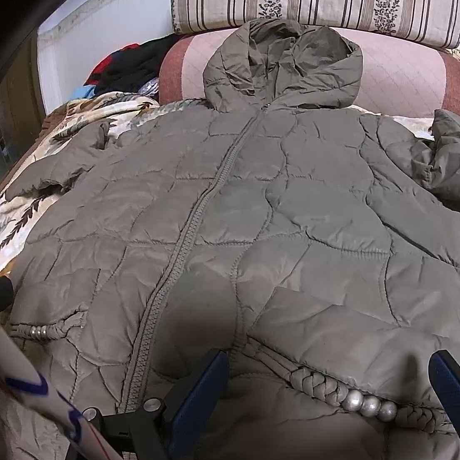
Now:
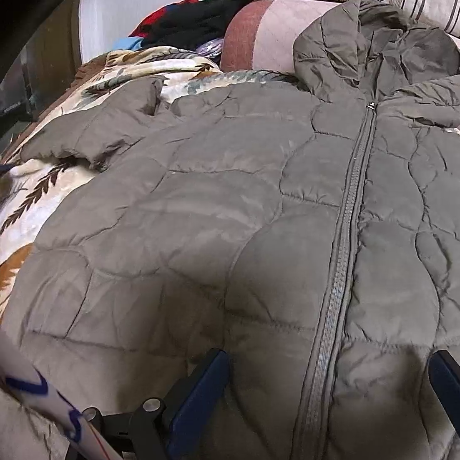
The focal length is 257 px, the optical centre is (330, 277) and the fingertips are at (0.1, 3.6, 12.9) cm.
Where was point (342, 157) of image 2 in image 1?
[222, 148]
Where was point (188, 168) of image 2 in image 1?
[121, 177]
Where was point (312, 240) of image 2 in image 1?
[186, 199]
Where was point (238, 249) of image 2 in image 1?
[140, 211]
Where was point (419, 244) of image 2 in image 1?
[269, 187]
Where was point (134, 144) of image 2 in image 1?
[89, 170]
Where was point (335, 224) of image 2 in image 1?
[205, 188]
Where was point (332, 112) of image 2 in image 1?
[225, 119]
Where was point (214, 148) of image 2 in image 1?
[138, 161]
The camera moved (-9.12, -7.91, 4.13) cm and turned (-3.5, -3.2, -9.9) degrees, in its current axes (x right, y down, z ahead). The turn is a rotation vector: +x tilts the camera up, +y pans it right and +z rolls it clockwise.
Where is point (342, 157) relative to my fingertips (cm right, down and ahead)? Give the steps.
Match in image 1: (222, 148)
Lens distortion: too large to triangulate
Depth ~ 20.6 cm
Right of the camera ~ 1.1 cm
Down from the camera ~ -10.4 cm
Offset = (right, down, depth) - fingertips = (1.1, -10.4, 20.6) - (0.1, 3.6, 12.9) = (1.0, -14.0, 7.7) cm
Between the fingers? no
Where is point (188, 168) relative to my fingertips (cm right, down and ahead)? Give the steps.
Match in image 1: (121, 177)
Lens distortion: too large to triangulate
Depth ~ 16.2 cm
Right of the camera ~ -10.8 cm
Down from the camera ~ -8.4 cm
Offset = (right, down, depth) - fingertips = (-10.8, -8.4, 16.2) - (0.1, 3.6, 12.9) = (-10.9, -12.0, 3.3) cm
Between the fingers? no
